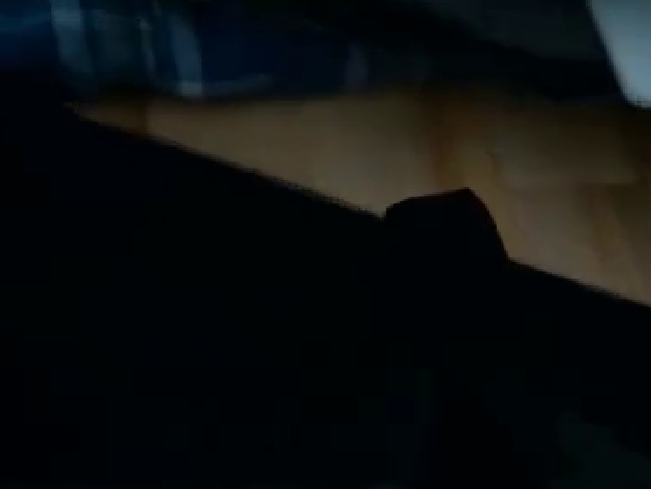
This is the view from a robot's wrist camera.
[request] Camera-wise, the spot at pixel 447,123 or the blue plaid shirt at 89,28, which is closer? Use a full sentence.
[reply] In this photo, of the spot at pixel 447,123 and the blue plaid shirt at 89,28, the one closer to the camera is the blue plaid shirt at 89,28.
[request] Estimate how far the spot at pixel 418,107 lies from the spot at pixel 405,128 in the physical scene. Answer in cm. Use a full sentence.
[reply] The distance from the spot at pixel 405,128 to the spot at pixel 418,107 is 0.8 cm.
[request] The spot at pixel 393,117 from the blue plaid shirt at 89,28, distance (cm)? Use a full sentence.
[reply] The straight-line distance between the spot at pixel 393,117 and the blue plaid shirt at 89,28 is 7.6 cm.
[request] What's the camera depth reading for the spot at pixel 418,107 (cm)? Use a full sentence.
[reply] The distance from the camera to the spot at pixel 418,107 is 16.1 cm.
[request] Estimate the distance from the camera to the spot at pixel 611,192. Answer in cm. Use a full sentence.
[reply] Seen from the camera, the spot at pixel 611,192 lies at a depth of 15.3 cm.
[request] Judge whether the spot at pixel 433,191 lies more than 24 cm away from the camera. True or false?
[reply] False.
